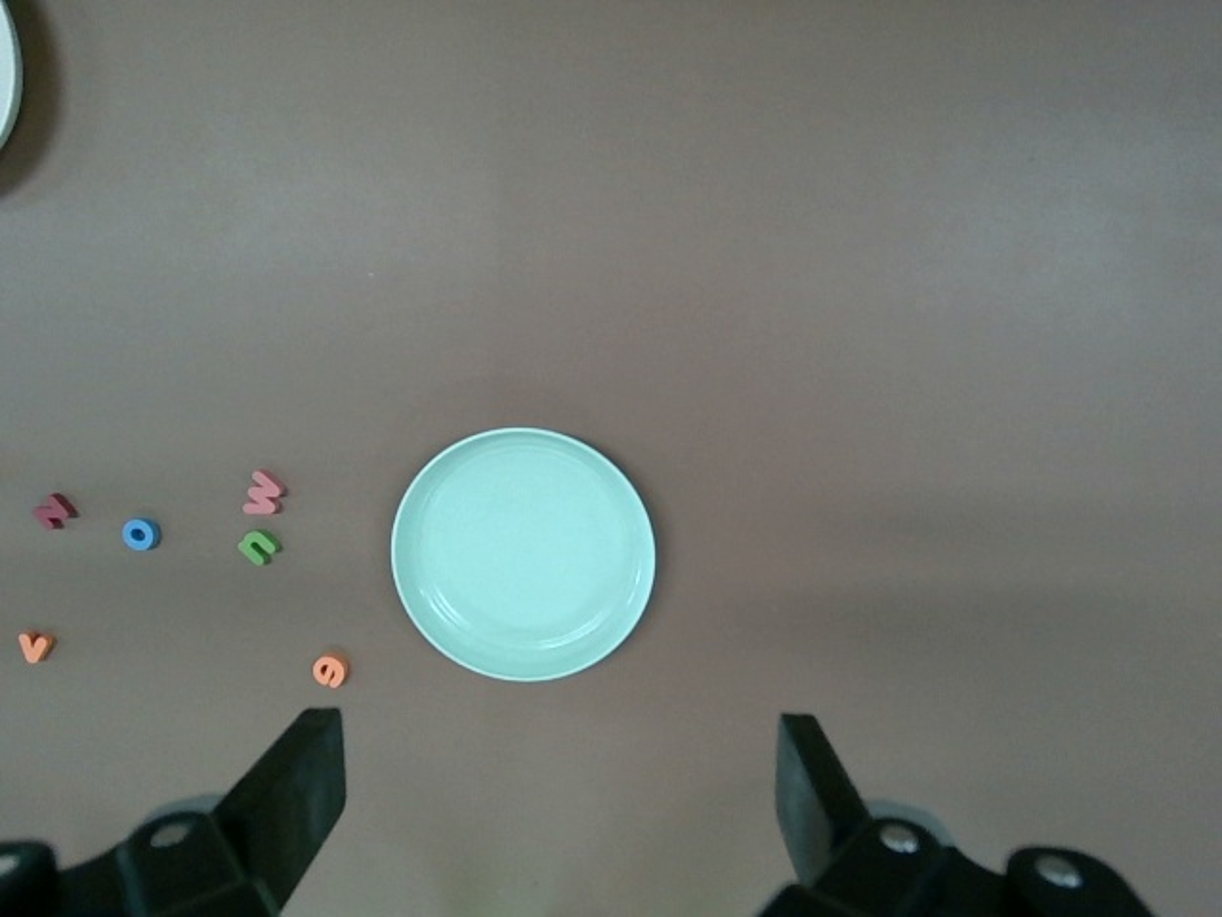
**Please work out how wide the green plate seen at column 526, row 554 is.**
0.199 metres

